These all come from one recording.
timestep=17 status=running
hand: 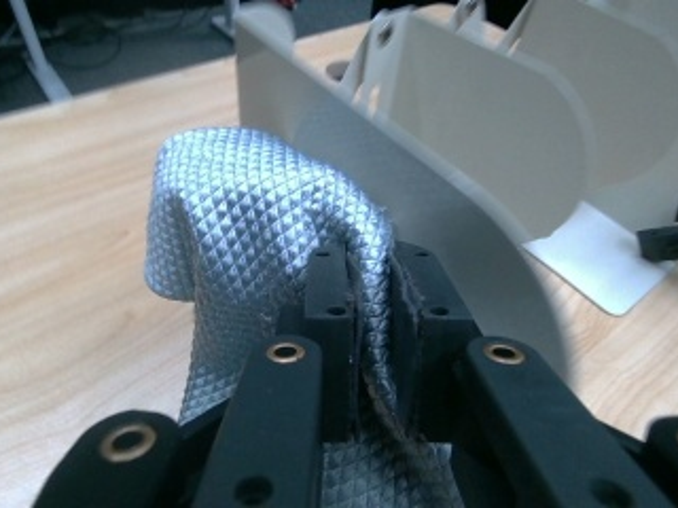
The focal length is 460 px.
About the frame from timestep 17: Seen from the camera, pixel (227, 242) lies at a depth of 11.2 cm.
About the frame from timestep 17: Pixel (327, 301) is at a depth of 8.2 cm.
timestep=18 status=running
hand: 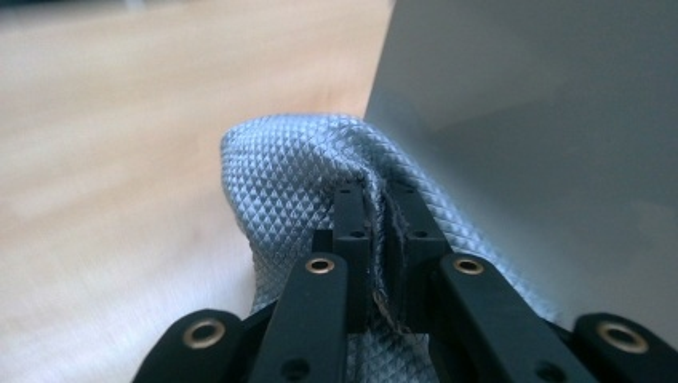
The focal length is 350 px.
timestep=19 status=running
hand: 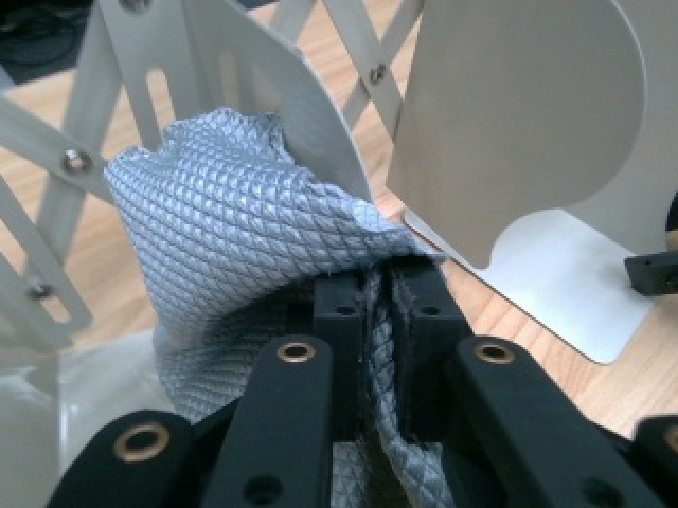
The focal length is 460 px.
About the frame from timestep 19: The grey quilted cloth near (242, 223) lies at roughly 9.4 cm from the camera.
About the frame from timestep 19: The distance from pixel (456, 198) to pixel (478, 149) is 4.3 cm.
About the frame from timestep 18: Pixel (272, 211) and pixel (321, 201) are 1.5 cm apart.
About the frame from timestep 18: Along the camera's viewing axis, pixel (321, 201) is 10.1 cm out.
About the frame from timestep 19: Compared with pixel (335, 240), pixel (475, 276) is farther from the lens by 23.3 cm.
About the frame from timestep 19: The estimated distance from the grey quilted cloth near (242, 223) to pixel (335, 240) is 2.0 cm.
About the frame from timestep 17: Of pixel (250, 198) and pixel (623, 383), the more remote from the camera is pixel (623, 383).
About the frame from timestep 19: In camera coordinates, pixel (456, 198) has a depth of 30.0 cm.
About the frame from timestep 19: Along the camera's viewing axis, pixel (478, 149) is 26.5 cm out.
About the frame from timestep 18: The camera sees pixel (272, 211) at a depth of 10.1 cm.
